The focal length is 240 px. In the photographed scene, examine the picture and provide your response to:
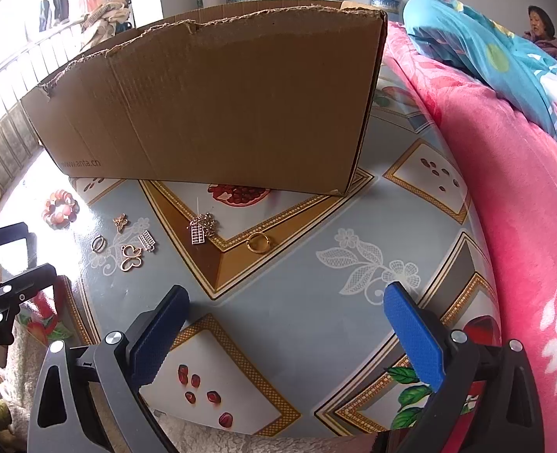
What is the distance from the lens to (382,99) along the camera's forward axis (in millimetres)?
225

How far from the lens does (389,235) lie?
0.13 metres

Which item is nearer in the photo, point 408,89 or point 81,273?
point 81,273

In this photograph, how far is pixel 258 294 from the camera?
0.390 ft

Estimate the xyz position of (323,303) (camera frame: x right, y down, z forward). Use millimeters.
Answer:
(22, 38, 114)

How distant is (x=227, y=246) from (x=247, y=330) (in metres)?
0.05

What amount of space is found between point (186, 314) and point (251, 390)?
0.05 meters

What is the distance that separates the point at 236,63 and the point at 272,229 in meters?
0.09

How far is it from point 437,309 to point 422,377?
0.162ft

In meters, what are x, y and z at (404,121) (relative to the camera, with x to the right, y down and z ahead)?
(0.123, -0.102, 0.195)

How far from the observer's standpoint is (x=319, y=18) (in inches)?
2.62

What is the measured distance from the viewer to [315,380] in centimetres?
9.2

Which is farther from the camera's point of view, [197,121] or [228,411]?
[197,121]

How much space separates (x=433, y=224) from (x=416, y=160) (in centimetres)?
6.3

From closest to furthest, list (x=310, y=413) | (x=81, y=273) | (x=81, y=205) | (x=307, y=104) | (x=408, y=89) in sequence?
1. (x=310, y=413)
2. (x=307, y=104)
3. (x=81, y=273)
4. (x=81, y=205)
5. (x=408, y=89)

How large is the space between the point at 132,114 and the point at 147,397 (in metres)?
0.16

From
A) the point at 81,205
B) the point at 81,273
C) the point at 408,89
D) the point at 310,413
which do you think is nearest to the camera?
the point at 310,413

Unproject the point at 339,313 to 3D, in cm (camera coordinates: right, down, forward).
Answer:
(3.0, 4.3, 11.0)

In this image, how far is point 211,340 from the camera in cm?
10.5

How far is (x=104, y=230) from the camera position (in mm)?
146

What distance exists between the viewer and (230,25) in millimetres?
73

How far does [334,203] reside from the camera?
0.15 metres

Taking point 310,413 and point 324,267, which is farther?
point 324,267
